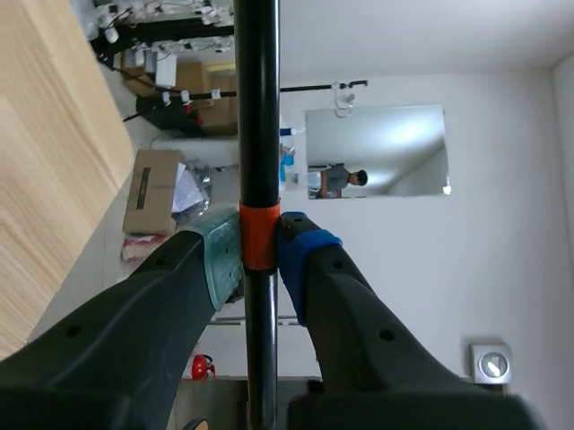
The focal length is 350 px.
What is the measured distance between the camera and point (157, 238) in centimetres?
185.8

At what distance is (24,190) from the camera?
1.056 feet

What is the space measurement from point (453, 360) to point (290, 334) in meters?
1.08

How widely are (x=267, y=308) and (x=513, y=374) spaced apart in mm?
2735

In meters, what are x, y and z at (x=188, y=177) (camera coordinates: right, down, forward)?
(-0.591, -0.201, 1.997)

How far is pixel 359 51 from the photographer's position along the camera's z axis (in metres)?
2.11

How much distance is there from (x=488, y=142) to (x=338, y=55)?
3.840 feet

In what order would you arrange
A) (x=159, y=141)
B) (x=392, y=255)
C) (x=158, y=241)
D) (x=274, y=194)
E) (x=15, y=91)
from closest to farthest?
1. (x=274, y=194)
2. (x=15, y=91)
3. (x=158, y=241)
4. (x=159, y=141)
5. (x=392, y=255)

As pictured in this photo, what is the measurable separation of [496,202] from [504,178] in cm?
17.3

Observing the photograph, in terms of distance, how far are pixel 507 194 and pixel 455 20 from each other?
3.830 feet

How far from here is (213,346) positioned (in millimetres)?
2264

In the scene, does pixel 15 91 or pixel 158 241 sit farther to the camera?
pixel 158 241

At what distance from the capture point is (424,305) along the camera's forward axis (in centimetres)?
229.2

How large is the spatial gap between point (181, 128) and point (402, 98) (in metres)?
1.50

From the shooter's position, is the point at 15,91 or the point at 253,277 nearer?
the point at 253,277

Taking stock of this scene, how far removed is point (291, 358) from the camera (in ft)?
7.14

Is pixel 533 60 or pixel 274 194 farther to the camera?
pixel 533 60

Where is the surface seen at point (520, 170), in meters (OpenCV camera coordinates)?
(1.524, -0.285, 2.318)

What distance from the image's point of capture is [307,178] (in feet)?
7.96

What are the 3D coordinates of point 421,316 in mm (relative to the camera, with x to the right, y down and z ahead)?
(842, 679, 2287)

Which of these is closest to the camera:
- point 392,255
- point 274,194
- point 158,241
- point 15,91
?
point 274,194

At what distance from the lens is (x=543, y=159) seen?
7.587 ft

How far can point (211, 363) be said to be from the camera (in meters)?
2.16
